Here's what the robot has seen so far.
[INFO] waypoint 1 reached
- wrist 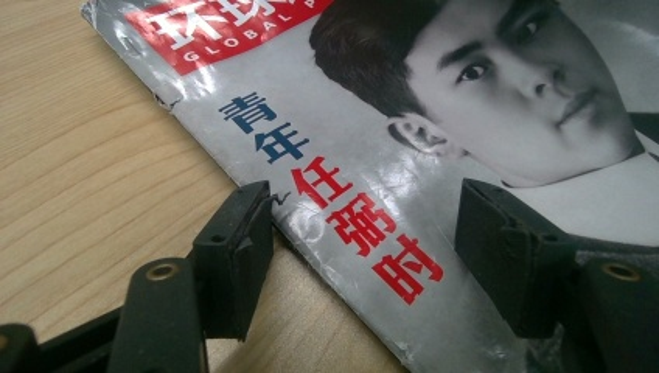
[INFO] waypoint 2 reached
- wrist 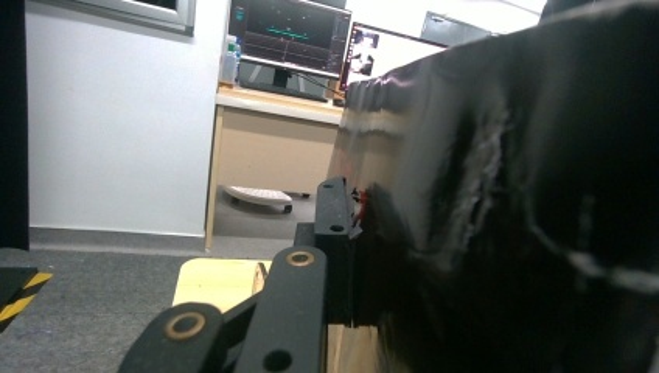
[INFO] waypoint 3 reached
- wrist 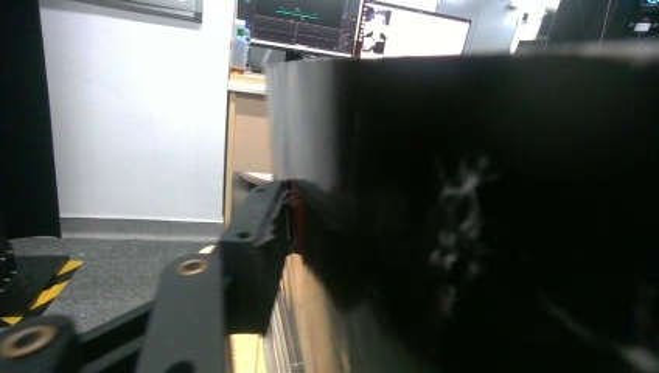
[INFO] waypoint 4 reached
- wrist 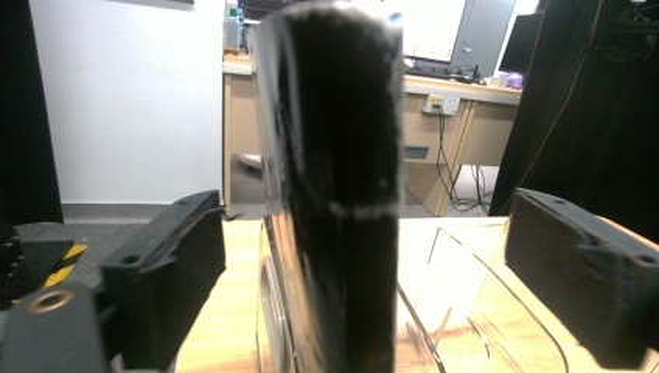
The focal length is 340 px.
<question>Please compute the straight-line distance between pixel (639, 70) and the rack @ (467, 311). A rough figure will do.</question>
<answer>roughly 62in</answer>
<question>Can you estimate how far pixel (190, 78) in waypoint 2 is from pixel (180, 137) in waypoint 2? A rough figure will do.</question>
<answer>Just about 9in.</answer>
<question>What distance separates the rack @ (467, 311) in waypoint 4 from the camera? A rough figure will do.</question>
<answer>I'd estimate 15in.</answer>
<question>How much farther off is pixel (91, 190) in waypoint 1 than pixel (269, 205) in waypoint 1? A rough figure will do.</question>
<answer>Approximately 1in.</answer>
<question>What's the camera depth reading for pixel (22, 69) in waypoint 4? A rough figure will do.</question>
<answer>About 41in from the camera.</answer>
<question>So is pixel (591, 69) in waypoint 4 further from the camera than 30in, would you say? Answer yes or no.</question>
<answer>yes</answer>
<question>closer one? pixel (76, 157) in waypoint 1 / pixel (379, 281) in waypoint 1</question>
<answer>That would be pixel (379, 281) in waypoint 1.</answer>
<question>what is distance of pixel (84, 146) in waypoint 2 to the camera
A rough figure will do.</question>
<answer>Looks like 50in.</answer>
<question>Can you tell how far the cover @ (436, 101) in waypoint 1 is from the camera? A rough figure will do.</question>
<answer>About 5in from the camera.</answer>
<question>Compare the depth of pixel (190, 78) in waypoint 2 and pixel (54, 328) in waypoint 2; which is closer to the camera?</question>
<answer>Going with pixel (54, 328) in waypoint 2.</answer>
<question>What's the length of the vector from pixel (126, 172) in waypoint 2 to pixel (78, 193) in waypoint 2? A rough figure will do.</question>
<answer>Roughly 8in in a straight line.</answer>
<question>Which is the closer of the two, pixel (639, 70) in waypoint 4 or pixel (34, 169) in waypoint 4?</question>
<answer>Pretty sure it's pixel (34, 169) in waypoint 4.</answer>
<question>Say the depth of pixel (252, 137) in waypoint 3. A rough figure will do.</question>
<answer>Its depth is about 57in.</answer>
